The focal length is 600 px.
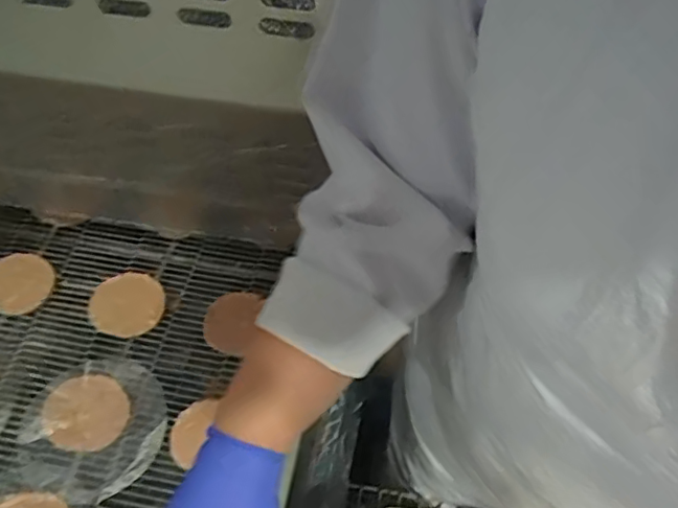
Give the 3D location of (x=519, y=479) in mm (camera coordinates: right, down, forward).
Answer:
(129, 161, 421)

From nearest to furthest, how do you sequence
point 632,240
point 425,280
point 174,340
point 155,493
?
point 632,240
point 425,280
point 155,493
point 174,340

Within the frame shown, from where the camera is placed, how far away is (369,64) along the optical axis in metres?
0.32

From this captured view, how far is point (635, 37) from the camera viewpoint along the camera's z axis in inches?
6.62

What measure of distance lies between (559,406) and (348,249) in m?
0.16

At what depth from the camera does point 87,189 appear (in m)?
0.57

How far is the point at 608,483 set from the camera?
0.961 ft

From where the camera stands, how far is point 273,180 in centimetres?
50.8

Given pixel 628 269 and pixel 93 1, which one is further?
pixel 93 1

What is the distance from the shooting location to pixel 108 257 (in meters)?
0.64

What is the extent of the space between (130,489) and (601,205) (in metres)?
0.46

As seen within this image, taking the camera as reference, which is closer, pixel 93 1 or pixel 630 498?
pixel 630 498

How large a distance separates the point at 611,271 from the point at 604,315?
1.8cm

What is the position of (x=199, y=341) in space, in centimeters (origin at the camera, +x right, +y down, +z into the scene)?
(-13.3, 8.4, 57.9)

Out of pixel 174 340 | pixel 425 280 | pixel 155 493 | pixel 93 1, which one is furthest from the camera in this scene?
pixel 174 340

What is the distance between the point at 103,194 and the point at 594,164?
49.1 centimetres

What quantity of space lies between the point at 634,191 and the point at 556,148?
0.03 m

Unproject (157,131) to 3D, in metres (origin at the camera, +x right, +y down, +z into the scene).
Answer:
(-0.144, -0.098, 0.483)

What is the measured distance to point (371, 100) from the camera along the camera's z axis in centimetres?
33.9

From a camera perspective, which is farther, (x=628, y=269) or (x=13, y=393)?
(x=13, y=393)

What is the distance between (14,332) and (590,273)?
0.56 metres

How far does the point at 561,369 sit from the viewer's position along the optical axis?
243 millimetres

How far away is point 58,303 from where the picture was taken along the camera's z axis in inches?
23.82
